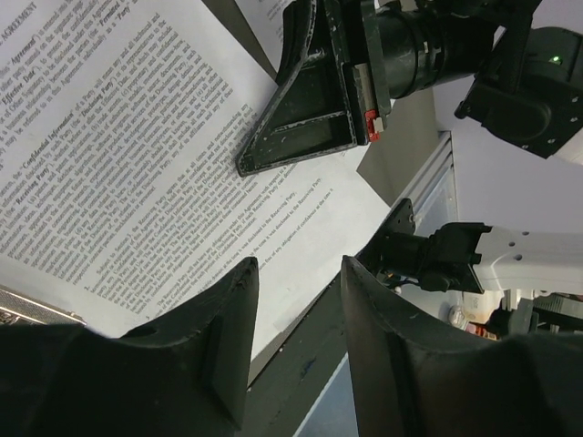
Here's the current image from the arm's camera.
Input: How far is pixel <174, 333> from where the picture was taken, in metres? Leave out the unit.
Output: 0.071
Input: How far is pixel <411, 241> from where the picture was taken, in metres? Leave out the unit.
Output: 0.508
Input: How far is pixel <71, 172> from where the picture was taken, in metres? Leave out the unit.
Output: 0.213
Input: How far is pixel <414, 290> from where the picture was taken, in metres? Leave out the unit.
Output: 0.667
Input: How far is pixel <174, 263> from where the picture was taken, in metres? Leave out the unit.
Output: 0.248
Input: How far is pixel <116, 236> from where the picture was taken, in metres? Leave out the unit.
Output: 0.229
